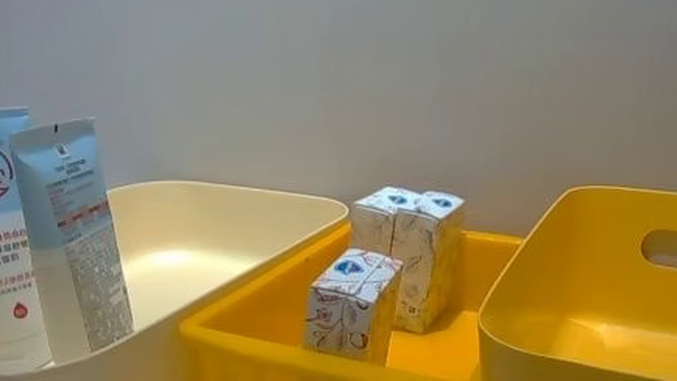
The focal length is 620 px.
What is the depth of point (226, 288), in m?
0.379
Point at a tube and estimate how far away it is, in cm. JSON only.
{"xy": [56, 163], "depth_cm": 34.0}
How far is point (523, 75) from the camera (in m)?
0.477
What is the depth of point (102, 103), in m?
0.639
